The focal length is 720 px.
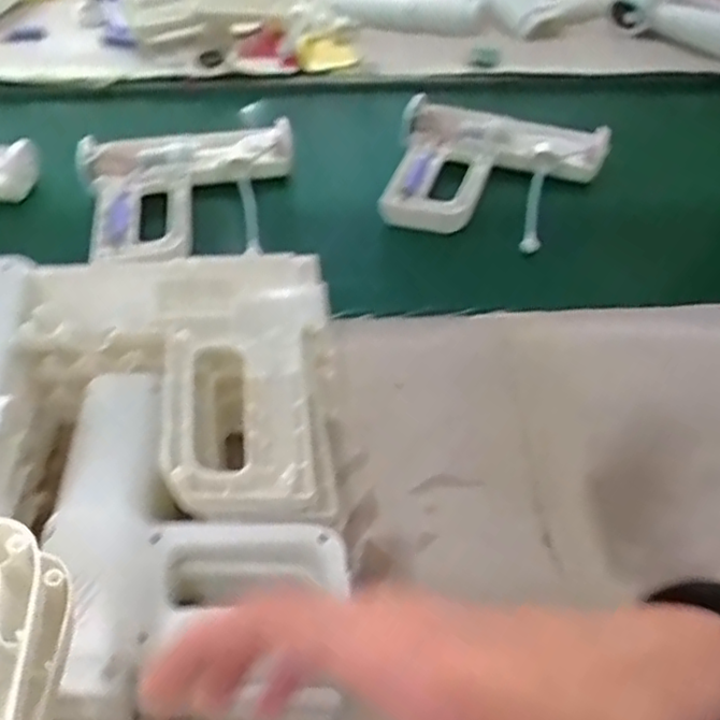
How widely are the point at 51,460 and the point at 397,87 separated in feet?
2.095

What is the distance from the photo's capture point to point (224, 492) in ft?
1.363

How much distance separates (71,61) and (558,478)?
79.8 centimetres

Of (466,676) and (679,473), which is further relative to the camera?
(679,473)

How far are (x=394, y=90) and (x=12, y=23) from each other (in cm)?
51.1

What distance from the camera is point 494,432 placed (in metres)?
0.558

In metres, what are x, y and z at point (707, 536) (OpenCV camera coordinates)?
(0.243, 0.123, 0.504)

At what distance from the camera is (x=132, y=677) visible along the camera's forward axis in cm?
37.5

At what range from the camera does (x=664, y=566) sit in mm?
498

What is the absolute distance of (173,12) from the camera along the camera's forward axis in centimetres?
92.0

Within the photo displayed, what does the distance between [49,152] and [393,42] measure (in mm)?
457

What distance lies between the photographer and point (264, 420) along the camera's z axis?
43.9cm

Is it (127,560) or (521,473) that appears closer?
(127,560)

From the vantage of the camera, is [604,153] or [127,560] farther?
[604,153]

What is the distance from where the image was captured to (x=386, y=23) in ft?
3.195

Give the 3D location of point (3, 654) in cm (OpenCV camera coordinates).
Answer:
(-13.0, 10.8, 26.4)

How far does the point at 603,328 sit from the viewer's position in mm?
624

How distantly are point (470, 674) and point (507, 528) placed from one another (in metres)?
0.322

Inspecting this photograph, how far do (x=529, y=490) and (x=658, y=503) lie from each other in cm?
9.1

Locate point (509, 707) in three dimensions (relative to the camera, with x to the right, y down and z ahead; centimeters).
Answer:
(4.2, 9.7, 20.1)

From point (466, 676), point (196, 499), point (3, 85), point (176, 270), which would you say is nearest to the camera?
point (466, 676)

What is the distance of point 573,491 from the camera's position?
0.534 metres

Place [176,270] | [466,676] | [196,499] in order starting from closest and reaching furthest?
[466,676], [196,499], [176,270]
